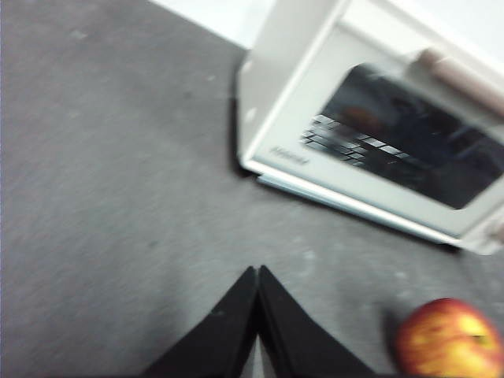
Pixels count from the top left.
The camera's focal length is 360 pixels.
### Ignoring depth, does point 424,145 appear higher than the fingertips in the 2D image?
yes

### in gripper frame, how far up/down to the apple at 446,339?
12.9 centimeters down

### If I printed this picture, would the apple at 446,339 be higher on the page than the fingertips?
no

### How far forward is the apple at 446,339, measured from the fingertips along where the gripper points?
10.9 centimeters

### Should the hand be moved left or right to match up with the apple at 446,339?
right

